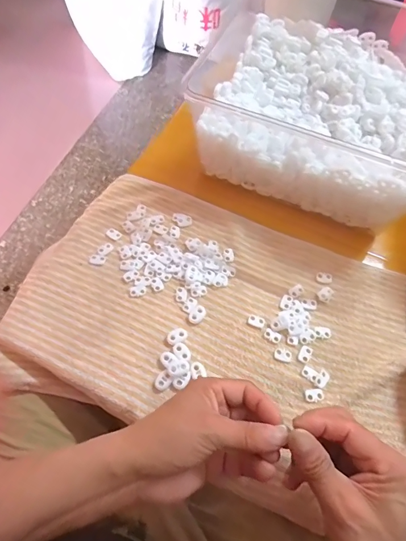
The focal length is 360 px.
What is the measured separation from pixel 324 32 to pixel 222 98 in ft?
0.629

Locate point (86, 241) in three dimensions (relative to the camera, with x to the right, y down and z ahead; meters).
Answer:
(-0.145, -0.036, 0.442)

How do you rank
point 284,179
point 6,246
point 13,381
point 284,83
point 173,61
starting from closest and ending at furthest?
point 13,381 < point 284,179 < point 284,83 < point 6,246 < point 173,61

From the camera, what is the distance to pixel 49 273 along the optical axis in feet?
1.388

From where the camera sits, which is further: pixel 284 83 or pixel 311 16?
pixel 311 16

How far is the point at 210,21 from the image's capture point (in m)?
1.309

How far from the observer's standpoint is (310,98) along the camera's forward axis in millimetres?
476

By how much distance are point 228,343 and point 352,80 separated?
37.3 centimetres

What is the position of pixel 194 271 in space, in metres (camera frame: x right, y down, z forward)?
(-0.010, 0.001, 0.422)

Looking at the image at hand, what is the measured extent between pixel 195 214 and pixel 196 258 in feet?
0.225

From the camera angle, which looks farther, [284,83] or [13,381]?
[284,83]

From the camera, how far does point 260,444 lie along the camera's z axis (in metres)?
0.268

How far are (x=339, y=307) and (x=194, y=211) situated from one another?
0.707 ft

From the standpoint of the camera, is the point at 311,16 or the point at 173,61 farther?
the point at 173,61

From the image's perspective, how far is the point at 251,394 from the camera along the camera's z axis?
1.001 feet

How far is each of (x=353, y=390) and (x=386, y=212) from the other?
20.0cm

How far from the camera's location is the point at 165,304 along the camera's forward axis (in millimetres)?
409

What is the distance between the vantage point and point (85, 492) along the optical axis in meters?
0.259

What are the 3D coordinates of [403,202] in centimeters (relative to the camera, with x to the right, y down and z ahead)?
(21.6, -7.4, 38.4)

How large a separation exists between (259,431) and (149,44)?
5.011 ft

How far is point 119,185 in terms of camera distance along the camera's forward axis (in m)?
0.483

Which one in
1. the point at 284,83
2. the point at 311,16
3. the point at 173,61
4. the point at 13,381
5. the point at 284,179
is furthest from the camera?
the point at 173,61

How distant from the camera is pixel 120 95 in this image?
4.420ft
